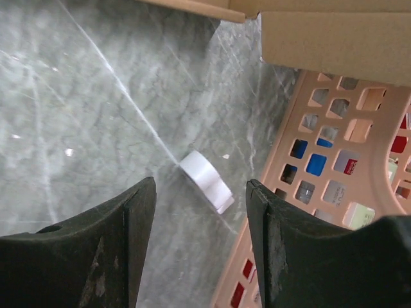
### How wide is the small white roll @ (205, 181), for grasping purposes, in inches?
0.6 inches

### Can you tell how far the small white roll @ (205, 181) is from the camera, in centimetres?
16.1 centimetres

